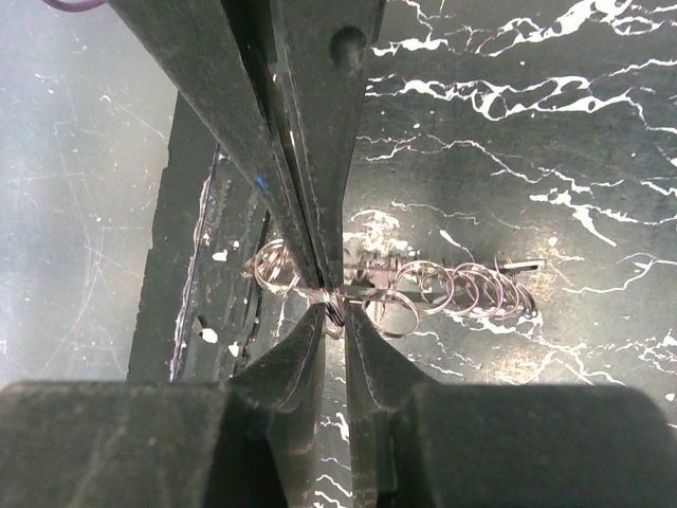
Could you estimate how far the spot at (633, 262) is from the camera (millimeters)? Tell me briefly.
From the lens, the spot at (633, 262) is about 280mm away.
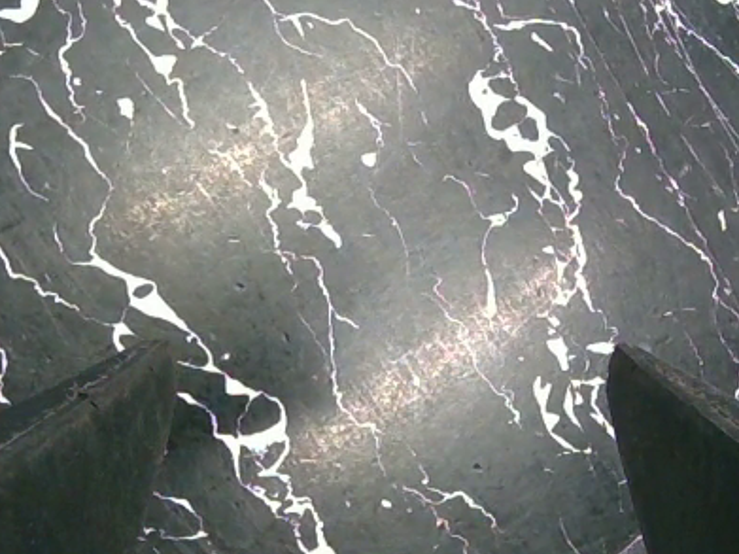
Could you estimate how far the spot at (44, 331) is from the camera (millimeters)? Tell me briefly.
From the lens, the spot at (44, 331) is about 260mm away.
